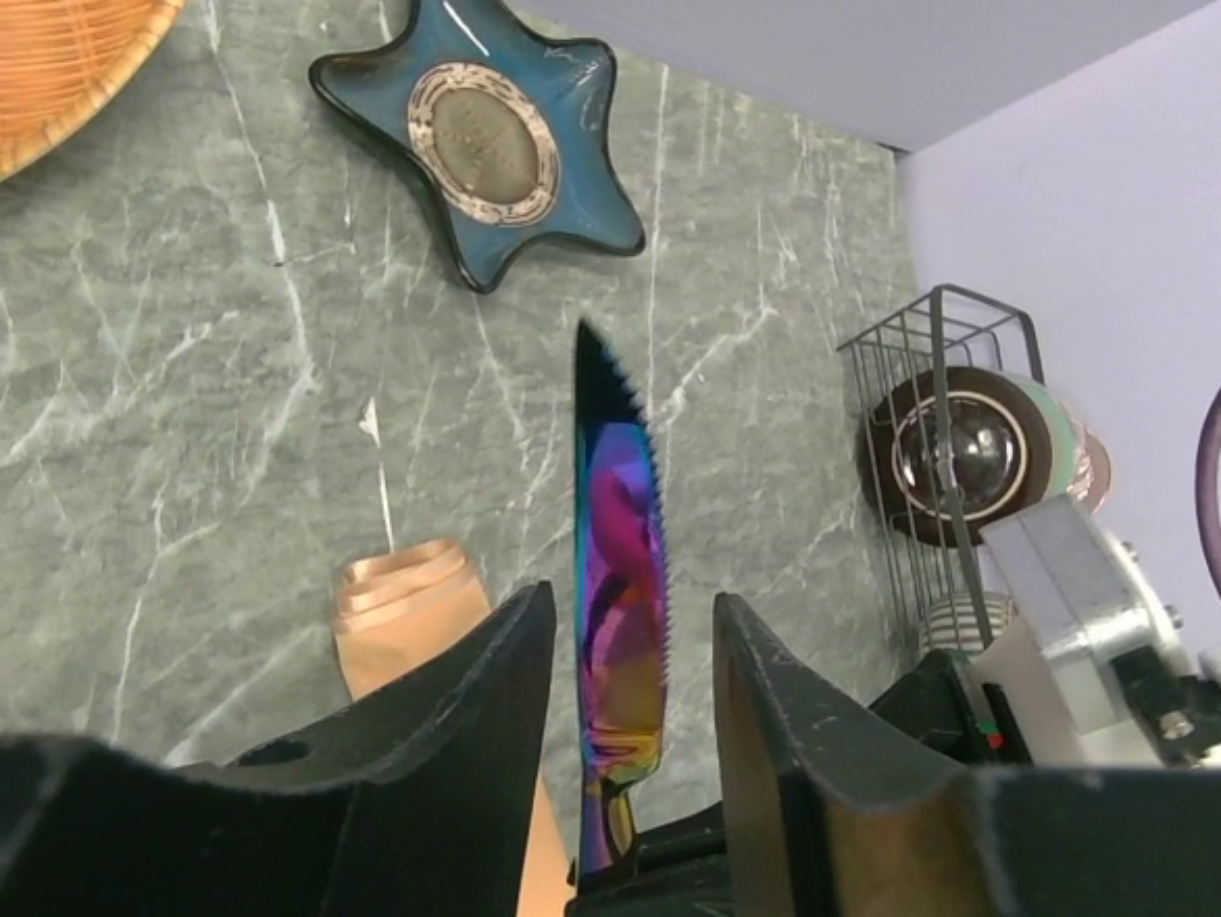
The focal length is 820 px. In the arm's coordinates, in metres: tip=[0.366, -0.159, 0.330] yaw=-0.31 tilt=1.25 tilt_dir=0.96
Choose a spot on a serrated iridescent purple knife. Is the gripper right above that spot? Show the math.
Serrated iridescent purple knife: at (617, 501)
Where the gripper would land: (610, 605)
Offset right in the image ~ -0.007 m
Offset up in the image ~ 0.017 m
Image right, in the arm's axes = (cos(yaw), sin(yaw)) = (cos(-0.31), sin(-0.31)) = (0.952, -0.305)
Image up, in the arm's axes = (-sin(yaw), cos(yaw)) = (0.305, 0.952)
Move = offset right * image right + offset up * image up = -0.007 * (0.952, -0.305) + 0.017 * (0.305, 0.952) = (-0.001, 0.018) m
Target = tip + move = (0.366, -0.159) + (-0.001, 0.018) = (0.365, -0.141) m
Distance to move = sqrt((-0.001)**2 + 0.018**2) = 0.018 m
Lined up (within 0.02 m)? 0.018 < 0.02, so yes
